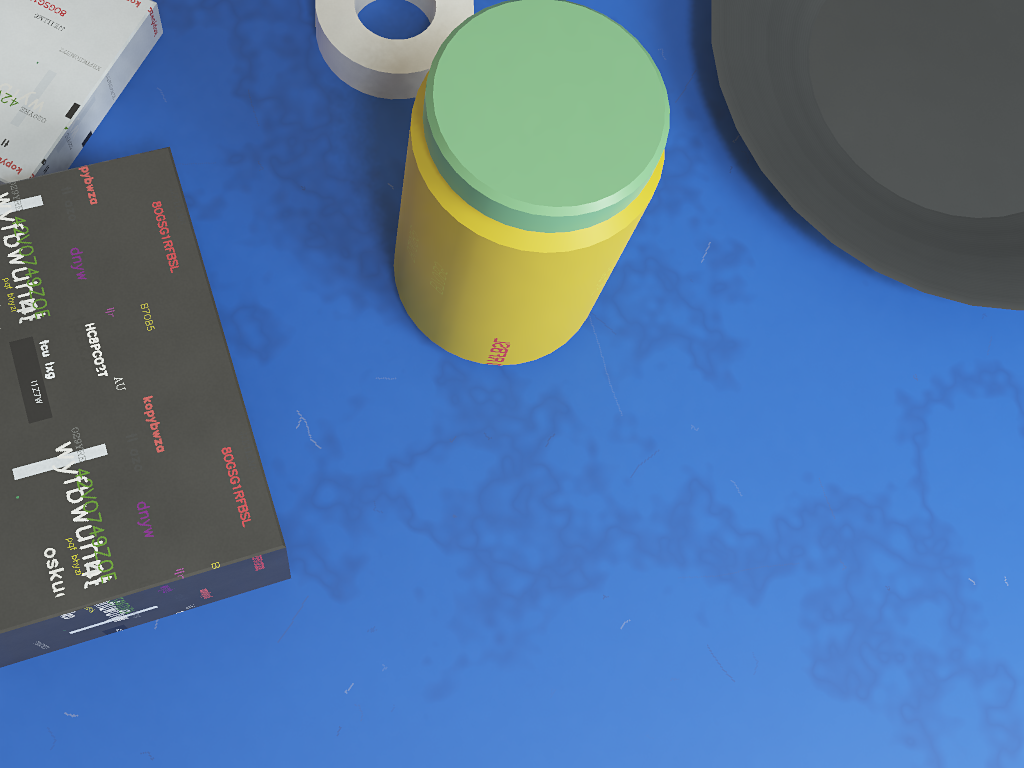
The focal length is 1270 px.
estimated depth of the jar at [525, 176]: 35.7 cm
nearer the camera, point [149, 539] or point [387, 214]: point [149, 539]
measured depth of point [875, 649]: 46.2 cm
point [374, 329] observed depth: 47.4 cm
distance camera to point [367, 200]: 48.9 cm
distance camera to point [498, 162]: 35.7 cm
